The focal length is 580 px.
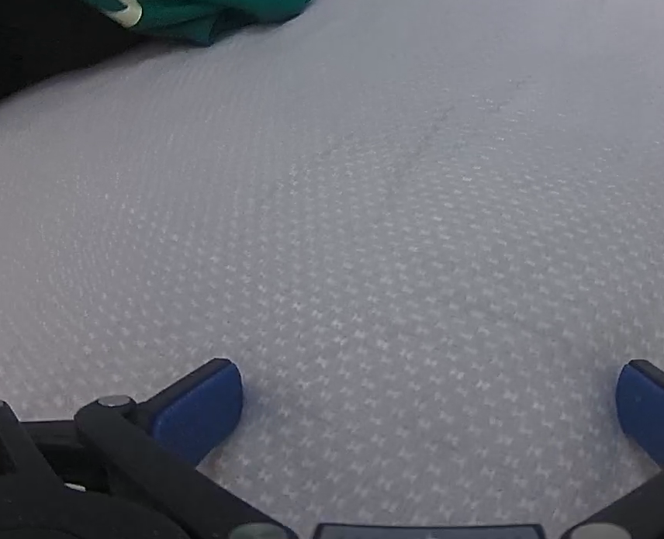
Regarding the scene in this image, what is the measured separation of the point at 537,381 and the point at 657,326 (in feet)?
0.130

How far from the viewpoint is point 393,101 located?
0.266m

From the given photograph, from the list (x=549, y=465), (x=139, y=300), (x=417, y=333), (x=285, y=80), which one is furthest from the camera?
(x=285, y=80)

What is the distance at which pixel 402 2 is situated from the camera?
14.98 inches

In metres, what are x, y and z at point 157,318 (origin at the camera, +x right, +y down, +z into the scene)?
(-0.057, 0.016, 0.182)

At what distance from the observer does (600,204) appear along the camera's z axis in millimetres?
186

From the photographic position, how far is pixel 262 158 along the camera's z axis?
24.3cm

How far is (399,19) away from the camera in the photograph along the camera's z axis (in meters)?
0.353

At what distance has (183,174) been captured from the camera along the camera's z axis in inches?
9.58

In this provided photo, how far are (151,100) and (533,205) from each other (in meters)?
0.226

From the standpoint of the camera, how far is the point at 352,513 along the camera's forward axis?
0.126 m

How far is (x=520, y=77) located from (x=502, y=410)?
19.5 centimetres

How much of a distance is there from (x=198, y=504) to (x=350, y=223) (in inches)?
5.39

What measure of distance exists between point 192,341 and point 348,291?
5.0 centimetres

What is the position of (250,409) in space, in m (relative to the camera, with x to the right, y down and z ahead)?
(-0.022, 0.037, 0.151)

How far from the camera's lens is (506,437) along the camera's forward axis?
0.131 metres

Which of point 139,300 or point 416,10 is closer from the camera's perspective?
point 139,300

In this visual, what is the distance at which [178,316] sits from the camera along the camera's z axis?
0.181 m

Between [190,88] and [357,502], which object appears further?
[190,88]

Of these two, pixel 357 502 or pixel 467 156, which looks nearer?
pixel 357 502

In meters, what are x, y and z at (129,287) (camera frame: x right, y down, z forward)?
(-0.071, 0.007, 0.194)

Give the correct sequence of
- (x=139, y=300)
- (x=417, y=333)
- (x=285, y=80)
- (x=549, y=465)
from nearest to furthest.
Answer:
(x=549, y=465) → (x=417, y=333) → (x=139, y=300) → (x=285, y=80)

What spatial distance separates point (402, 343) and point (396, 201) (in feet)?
0.214
